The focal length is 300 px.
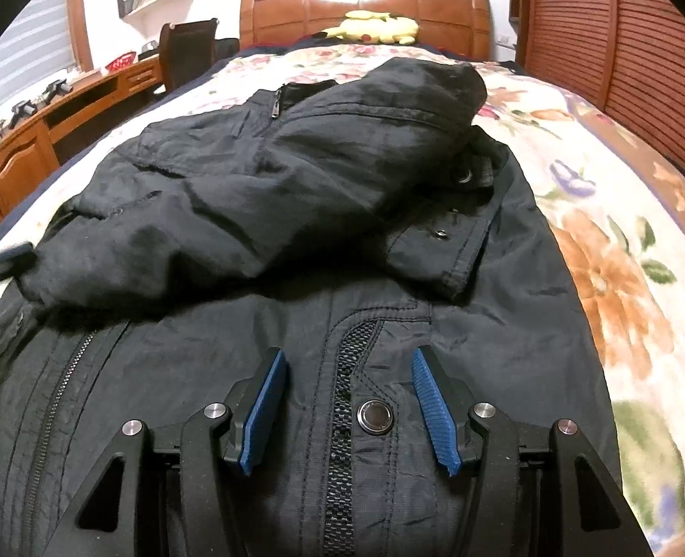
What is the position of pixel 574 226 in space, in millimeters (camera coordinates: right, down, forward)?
(195, -45, 189)

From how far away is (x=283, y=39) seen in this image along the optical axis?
4.193ft

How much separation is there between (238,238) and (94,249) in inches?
3.39

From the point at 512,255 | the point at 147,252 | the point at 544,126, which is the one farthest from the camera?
the point at 544,126

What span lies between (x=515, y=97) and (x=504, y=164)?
1.694 ft

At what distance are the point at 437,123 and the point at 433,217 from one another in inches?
2.15

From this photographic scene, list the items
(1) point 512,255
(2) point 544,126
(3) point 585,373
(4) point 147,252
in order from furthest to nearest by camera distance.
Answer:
(2) point 544,126
(1) point 512,255
(4) point 147,252
(3) point 585,373

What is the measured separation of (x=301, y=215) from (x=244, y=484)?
0.108 metres

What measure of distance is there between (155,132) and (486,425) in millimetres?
498

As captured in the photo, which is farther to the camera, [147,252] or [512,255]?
[512,255]

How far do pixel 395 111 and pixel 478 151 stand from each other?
0.243 ft

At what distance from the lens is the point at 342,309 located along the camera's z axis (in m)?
0.134

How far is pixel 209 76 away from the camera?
3.366 feet

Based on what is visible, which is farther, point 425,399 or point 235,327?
point 235,327

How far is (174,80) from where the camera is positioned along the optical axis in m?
0.927

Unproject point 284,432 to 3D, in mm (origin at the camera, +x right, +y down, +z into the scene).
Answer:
(-21, 55, 93)

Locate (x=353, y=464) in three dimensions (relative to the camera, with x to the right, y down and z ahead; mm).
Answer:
(4, 62, 85)

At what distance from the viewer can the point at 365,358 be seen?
11.6 centimetres

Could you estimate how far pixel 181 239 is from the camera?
0.401 ft

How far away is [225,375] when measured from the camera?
10.7cm

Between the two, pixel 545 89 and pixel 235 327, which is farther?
pixel 545 89

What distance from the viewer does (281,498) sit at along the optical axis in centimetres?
7.4

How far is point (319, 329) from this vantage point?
0.126m
